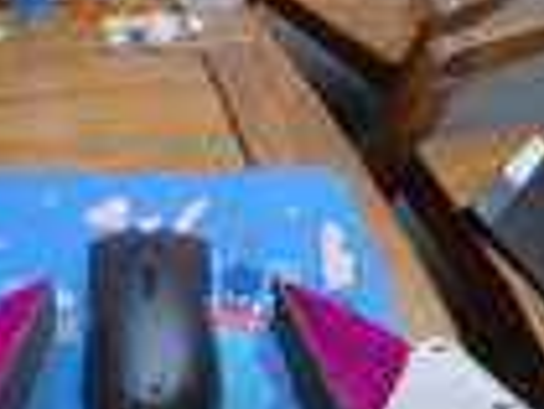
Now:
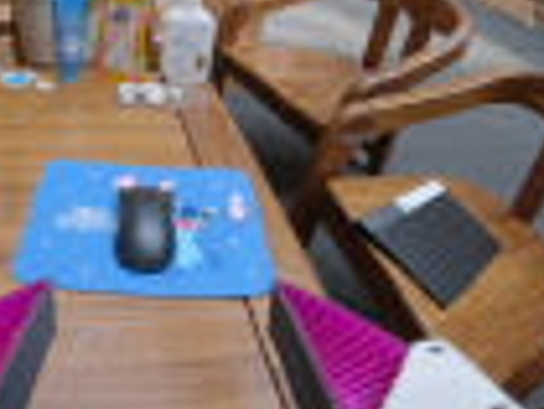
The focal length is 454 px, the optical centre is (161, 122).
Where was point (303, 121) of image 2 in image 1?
[364, 57]
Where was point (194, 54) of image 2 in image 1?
out of view
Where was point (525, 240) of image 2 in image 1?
out of view
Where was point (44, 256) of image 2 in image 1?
out of view
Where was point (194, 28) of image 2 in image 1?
out of view
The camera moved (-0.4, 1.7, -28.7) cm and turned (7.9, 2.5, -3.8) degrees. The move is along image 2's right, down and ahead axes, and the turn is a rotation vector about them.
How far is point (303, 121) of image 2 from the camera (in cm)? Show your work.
Same point in image 1: (364, 57)
Lens distortion: too large to triangulate
Estimated depth ≈ 112.6 cm
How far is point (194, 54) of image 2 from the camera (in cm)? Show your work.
Same point in image 1: out of view, so can't triangulate
Estimated depth ≈ 78.4 cm
